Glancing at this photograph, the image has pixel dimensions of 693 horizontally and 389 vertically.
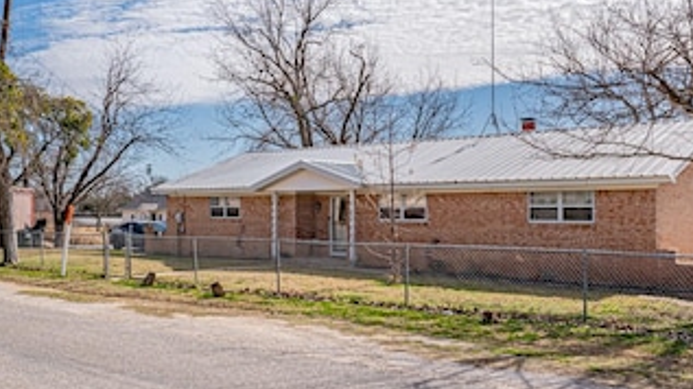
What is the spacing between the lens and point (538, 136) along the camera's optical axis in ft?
75.3

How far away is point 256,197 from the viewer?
2752 centimetres

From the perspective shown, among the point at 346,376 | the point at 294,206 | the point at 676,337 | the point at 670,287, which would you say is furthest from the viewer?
the point at 294,206

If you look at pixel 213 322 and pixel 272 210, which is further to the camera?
pixel 272 210

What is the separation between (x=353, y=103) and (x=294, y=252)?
15512 millimetres

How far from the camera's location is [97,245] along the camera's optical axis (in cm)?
3407

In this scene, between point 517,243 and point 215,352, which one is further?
point 517,243

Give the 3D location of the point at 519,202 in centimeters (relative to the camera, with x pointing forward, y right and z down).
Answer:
(2085, 414, 18)

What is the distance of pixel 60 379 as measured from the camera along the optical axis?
821 centimetres

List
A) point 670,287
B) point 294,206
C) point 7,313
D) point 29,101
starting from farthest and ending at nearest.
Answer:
point 294,206 → point 29,101 → point 670,287 → point 7,313

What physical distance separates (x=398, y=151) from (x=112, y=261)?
9181mm

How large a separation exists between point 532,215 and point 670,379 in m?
12.3

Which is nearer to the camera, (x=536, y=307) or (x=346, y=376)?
(x=346, y=376)

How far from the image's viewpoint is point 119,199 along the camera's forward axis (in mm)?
60342

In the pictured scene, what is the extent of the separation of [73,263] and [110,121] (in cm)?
1841

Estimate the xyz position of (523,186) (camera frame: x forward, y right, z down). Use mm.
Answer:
(20421, 4157, -187)

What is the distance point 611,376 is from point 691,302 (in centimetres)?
823

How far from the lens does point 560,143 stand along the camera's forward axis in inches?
805

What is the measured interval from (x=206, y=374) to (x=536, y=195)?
44.5ft

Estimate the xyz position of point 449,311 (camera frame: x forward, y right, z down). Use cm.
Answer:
(1337, 157, 181)

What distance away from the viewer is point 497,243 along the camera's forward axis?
21.1 meters

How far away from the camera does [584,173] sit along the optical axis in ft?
63.2

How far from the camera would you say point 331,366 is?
909 cm
